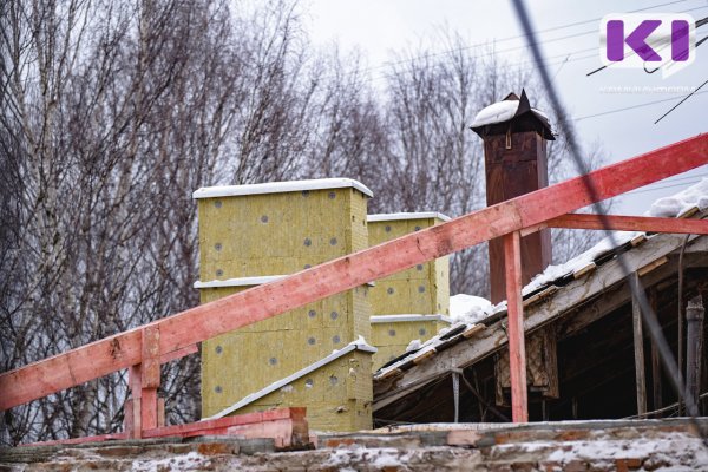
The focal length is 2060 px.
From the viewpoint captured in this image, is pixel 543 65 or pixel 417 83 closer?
pixel 543 65

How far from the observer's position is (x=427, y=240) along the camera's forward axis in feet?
44.4

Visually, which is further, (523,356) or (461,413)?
(461,413)

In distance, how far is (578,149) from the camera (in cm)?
466

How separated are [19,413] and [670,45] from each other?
11592mm

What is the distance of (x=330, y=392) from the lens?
15.6 meters

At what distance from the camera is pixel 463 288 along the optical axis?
5164 centimetres

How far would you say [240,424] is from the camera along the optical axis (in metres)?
9.92

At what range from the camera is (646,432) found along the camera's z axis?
8.02m

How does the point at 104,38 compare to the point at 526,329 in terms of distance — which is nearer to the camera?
the point at 526,329

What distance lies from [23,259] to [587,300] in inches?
353

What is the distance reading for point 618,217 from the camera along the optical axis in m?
13.7

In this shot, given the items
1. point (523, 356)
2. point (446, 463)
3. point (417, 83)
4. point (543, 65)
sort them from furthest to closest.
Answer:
point (417, 83) > point (523, 356) > point (446, 463) > point (543, 65)

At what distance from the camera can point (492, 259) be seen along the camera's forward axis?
64.2 ft

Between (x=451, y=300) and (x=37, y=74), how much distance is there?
6706 millimetres

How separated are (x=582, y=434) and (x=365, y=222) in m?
9.15

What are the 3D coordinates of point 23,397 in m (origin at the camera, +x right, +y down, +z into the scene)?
(-1.96, 0.95, 12.23)

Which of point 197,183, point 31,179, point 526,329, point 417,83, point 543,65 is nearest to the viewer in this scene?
point 543,65

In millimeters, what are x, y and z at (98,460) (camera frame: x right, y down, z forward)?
(-1136, 1000, 9172)

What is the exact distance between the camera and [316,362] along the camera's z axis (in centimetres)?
1562

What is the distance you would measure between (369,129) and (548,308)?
31505mm

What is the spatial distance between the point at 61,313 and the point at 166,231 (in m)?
6.85

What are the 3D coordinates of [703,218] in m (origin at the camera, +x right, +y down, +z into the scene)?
(2.57, -0.13, 15.16)
